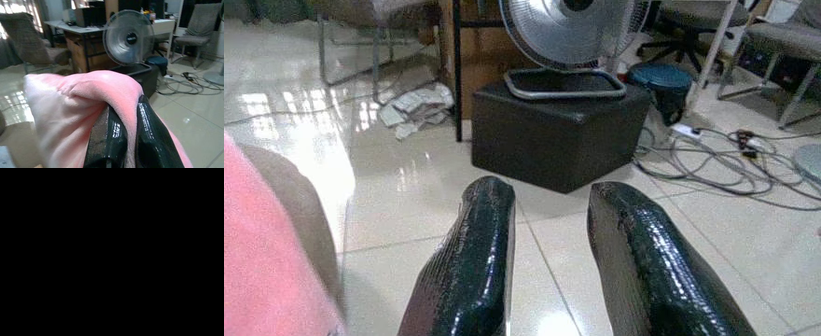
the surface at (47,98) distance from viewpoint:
13.7 cm
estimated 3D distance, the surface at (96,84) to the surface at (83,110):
2.8 cm
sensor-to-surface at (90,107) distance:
9.3 cm
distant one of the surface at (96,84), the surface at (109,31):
the surface at (109,31)
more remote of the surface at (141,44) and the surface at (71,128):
the surface at (141,44)
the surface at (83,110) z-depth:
9.7 cm
